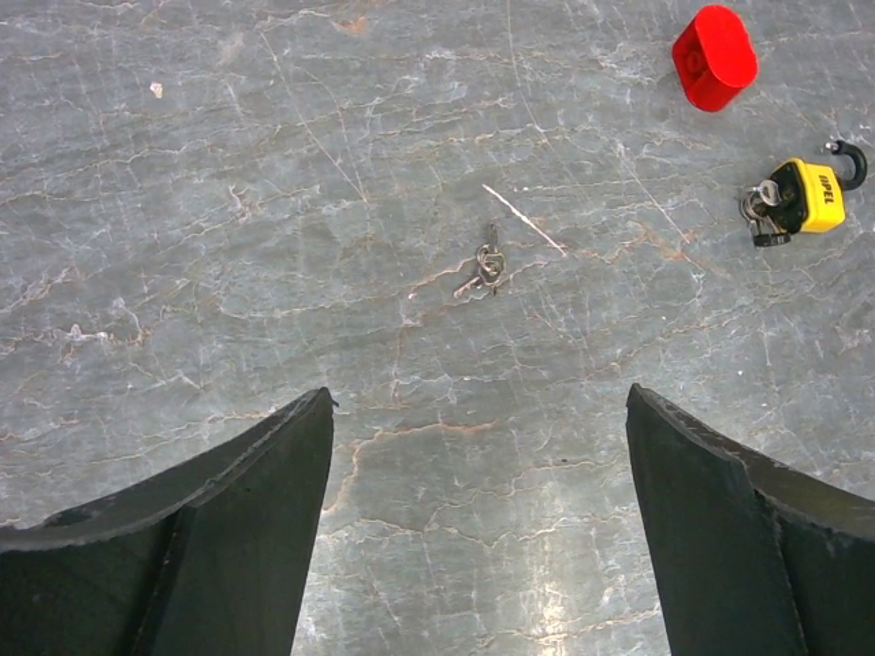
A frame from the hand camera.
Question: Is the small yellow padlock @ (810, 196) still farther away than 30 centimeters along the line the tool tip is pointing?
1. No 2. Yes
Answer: 1

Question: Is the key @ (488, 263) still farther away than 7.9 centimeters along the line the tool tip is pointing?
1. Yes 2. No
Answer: 1

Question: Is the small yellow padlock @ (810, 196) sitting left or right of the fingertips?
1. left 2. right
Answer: 2

